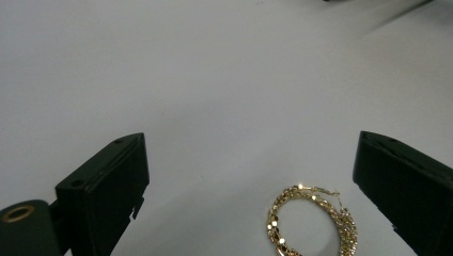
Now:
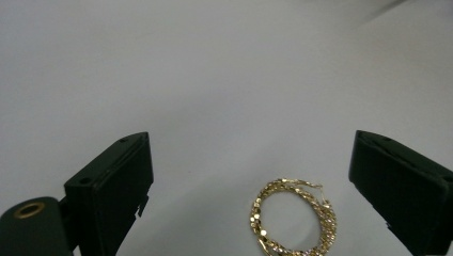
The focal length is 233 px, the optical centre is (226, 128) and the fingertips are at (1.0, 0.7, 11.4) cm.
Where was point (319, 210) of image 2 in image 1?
[337, 219]
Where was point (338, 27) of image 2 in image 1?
[343, 37]
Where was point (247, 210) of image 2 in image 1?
[262, 217]
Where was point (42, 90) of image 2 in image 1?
[46, 91]
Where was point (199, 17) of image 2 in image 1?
[204, 23]
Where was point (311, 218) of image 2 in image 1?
[329, 226]
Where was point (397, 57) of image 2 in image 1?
[403, 67]
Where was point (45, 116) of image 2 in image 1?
[50, 118]
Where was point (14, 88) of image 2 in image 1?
[18, 88]
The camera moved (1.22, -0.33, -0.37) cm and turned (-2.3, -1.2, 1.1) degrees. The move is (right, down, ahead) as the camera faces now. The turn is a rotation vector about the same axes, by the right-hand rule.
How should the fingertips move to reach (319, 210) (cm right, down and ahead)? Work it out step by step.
Same point in image 1: (337, 219)
Lens distortion: small
Corrected for the turn = (337, 219) rotated by (2.3, 1.2, -1.1) degrees = (343, 207)
Parallax in x = 343 − 319 = 24 px
Pixels from centre = 343 − 226 = 117 px
Depth = (focal length × move right − pixels from centre × move ahead) ÷ parallax = (233 × 1.22 − 117 × (-0.37)) ÷ 24 = (284.26 − (-43.29)) ÷ 24 = 327.55 ÷ 24 = 13.6 cm
Right of the camera = (x − centre x) × depth ÷ focal length = (319 − 226) × 13.6 ÷ 233 = 5.4 cm
Down from the camera = (y − centre y) × depth ÷ focal length = (210 − 128) × 13.6 ÷ 233 = 4.8 cm
From the fingertips = (right, down, depth) − fingertips = (5.4, 4.8, 13.6) − (1.0, 0.7, 11.4) = (4.4, 4.1, 2.2) cm
If I closed now, would that point be between the fingertips? no
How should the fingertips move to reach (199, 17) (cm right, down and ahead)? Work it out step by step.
Same point in image 1: (204, 23)
Lens distortion: small, but the parallax is too slight for a reliable depth
Depth ≈ 25.4 cm
Right of the camera = (x − centre x) × depth ÷ focal length = (199 − 226) × 25.4 ÷ 233 = -2.9 cm
Down from the camera = (y − centre y) × depth ÷ focal length = (17 − 128) × 25.4 ÷ 233 = -12.1 cm
From the fingertips = (right, down, depth) − fingertips = (-2.9, -12.1, 25.4) − (1.0, 0.7, 11.4) = (-3.9, -12.8, 14.0) cm
If I closed now, would that point be between the fingertips? no
